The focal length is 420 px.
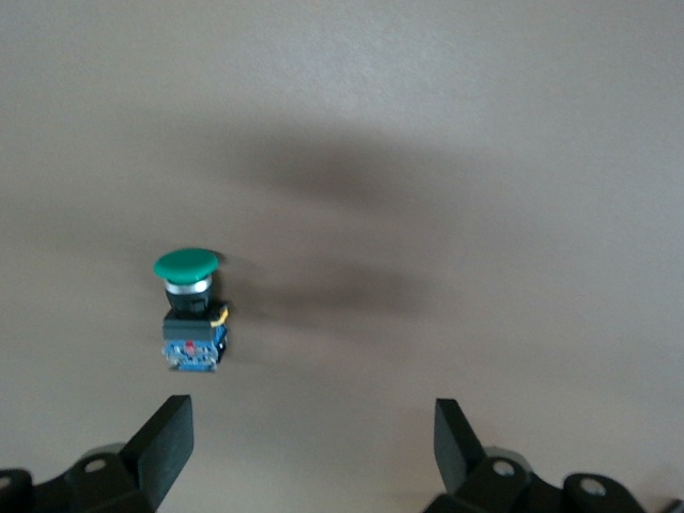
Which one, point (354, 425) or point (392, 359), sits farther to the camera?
point (354, 425)

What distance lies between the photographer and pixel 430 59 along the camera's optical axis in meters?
0.234

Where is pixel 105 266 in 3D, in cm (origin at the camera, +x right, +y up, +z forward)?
(-16.5, -0.6, 28.2)

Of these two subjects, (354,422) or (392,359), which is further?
(354,422)

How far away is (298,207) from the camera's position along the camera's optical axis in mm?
265

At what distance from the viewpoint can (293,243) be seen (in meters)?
0.273

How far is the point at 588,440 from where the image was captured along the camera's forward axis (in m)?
0.324

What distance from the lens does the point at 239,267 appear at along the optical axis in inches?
11.05

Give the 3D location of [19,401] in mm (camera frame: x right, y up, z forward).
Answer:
(-256, -113, 323)

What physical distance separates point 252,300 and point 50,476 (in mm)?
251

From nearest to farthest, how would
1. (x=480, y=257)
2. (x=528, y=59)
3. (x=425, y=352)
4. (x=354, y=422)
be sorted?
1. (x=528, y=59)
2. (x=480, y=257)
3. (x=425, y=352)
4. (x=354, y=422)

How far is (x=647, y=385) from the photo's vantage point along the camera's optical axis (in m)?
0.305

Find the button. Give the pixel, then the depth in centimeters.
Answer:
(191, 311), 26.2 centimeters

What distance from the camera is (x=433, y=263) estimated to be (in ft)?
0.906

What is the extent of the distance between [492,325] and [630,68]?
0.576 ft

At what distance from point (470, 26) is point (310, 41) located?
9.0 cm

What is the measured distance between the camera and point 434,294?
0.931ft
